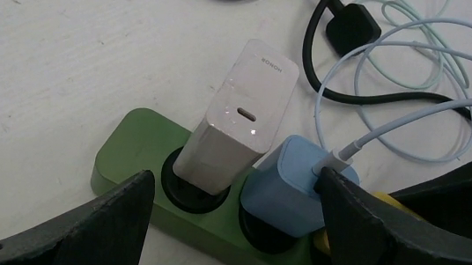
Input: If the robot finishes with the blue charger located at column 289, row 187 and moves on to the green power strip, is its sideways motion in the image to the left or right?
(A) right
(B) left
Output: B
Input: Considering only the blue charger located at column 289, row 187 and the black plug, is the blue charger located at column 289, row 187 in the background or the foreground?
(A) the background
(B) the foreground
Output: B
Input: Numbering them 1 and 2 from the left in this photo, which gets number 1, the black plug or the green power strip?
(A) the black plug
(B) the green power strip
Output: B
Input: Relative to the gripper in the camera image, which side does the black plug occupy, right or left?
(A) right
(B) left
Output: A
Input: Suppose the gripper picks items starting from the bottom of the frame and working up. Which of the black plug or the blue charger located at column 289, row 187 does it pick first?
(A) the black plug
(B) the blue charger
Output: B
